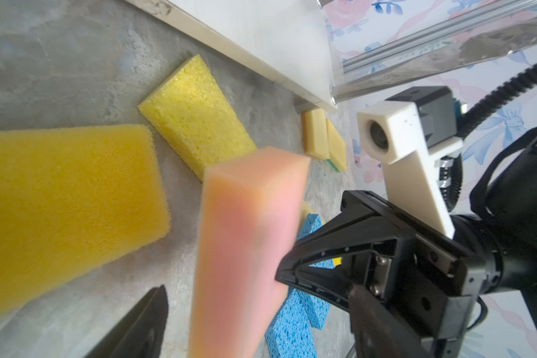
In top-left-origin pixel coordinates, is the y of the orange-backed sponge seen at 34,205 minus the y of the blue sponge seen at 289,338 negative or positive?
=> negative
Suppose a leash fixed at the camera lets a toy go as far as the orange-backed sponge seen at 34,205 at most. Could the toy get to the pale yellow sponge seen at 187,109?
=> no
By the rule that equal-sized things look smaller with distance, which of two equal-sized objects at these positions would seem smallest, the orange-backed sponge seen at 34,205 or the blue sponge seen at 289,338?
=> the blue sponge
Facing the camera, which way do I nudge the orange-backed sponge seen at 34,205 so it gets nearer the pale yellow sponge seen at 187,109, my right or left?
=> left
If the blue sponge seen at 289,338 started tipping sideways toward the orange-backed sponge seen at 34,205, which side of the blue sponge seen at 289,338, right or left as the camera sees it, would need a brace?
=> left
